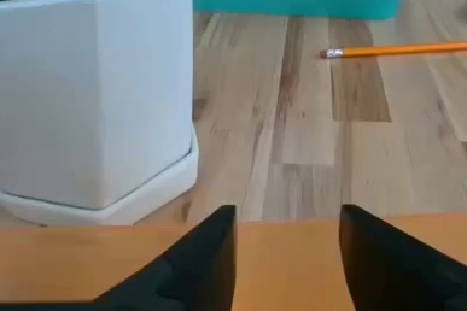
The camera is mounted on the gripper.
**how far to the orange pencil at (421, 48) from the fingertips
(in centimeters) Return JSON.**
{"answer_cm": 32}

